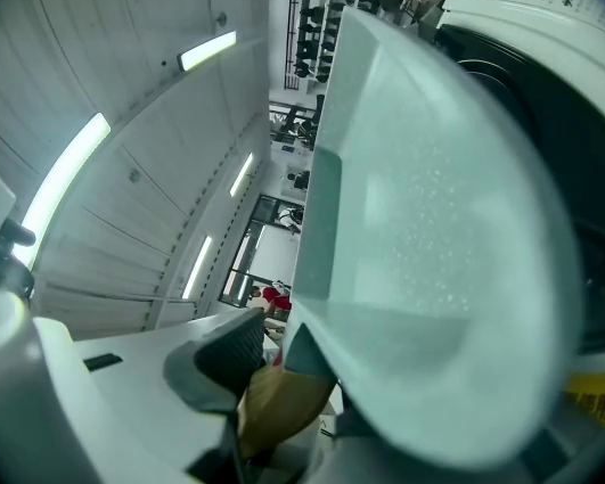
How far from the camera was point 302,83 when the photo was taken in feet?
17.950

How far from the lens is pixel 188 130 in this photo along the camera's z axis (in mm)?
1818

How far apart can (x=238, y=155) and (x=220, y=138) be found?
644 mm

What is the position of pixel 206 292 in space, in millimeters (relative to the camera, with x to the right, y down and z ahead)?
(-2332, 1269, 3846)

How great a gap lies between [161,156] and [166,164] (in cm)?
15.0

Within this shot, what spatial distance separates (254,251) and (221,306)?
166.5 cm

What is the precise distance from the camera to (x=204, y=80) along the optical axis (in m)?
1.580

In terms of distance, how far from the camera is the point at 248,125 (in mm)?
3357

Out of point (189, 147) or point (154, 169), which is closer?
point (154, 169)

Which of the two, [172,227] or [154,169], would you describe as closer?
[154,169]

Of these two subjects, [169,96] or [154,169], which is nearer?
[169,96]

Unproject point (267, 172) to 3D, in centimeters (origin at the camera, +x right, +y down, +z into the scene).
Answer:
(-101.7, -200.2, 465.0)

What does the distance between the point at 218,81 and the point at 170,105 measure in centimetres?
103.8

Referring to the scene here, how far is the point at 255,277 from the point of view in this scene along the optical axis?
4332mm

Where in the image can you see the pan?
[424,199]

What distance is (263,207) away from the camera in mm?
4631

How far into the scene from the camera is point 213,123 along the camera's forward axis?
2.254 m

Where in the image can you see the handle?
(275, 405)

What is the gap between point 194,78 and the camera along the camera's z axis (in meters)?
1.336
